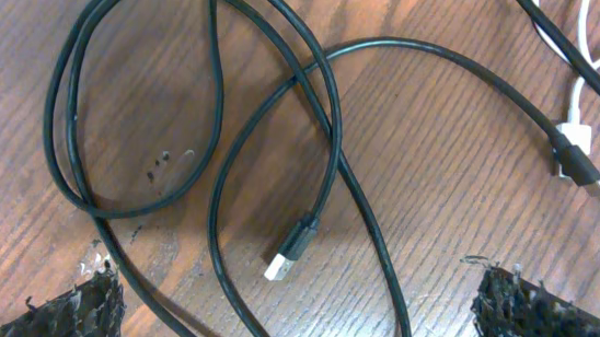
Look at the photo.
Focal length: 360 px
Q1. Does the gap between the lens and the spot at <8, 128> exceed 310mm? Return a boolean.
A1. false

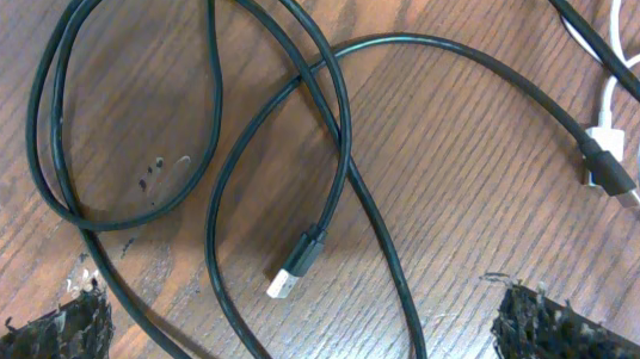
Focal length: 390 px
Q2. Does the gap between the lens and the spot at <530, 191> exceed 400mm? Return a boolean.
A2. false

